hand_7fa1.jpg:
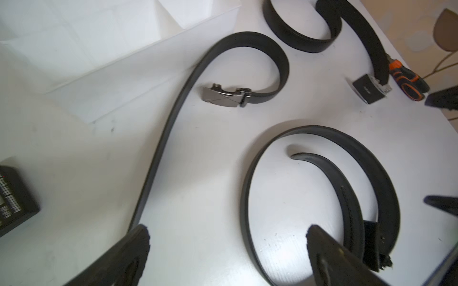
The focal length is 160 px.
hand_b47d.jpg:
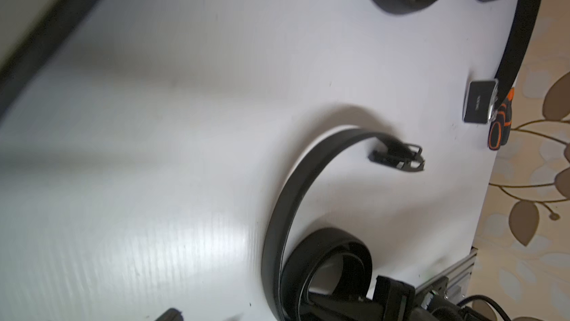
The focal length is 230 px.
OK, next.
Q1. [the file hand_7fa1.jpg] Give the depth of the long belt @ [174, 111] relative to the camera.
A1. 24.8 centimeters

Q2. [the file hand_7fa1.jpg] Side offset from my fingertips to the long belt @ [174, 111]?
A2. 8.4 centimeters to the left

